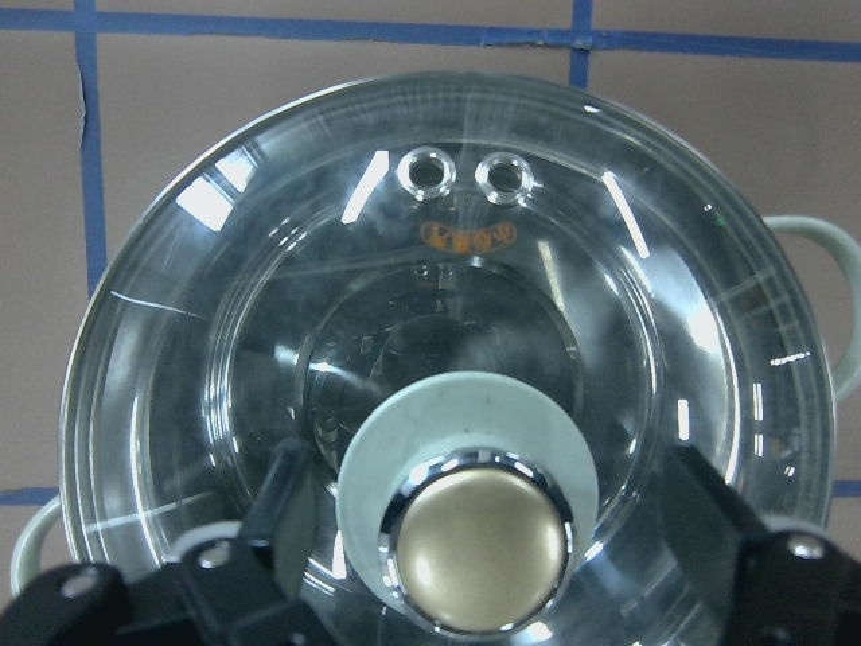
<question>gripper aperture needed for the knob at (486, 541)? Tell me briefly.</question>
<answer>The real-world width of the knob at (486, 541) is close to 4 cm.</answer>
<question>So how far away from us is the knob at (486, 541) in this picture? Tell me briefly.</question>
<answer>Along the camera's viewing axis, the knob at (486, 541) is 14 cm out.</answer>
